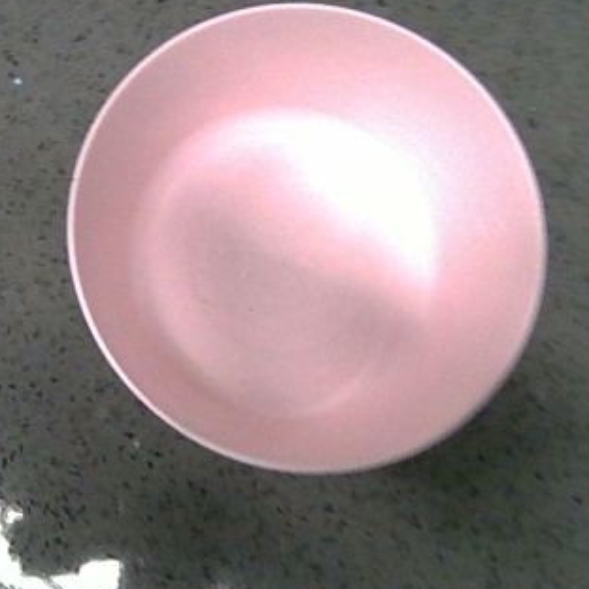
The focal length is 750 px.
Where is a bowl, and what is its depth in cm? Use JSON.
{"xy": [308, 229], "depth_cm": 23.2}
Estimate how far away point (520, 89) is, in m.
0.249
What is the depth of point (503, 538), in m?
0.220
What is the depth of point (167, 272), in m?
0.223
